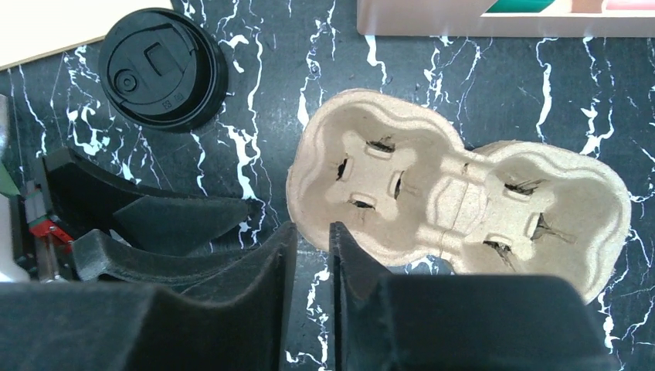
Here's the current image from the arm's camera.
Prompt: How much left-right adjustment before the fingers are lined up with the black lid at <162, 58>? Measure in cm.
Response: left by 10.9

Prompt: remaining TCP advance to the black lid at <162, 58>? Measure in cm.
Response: 14.3

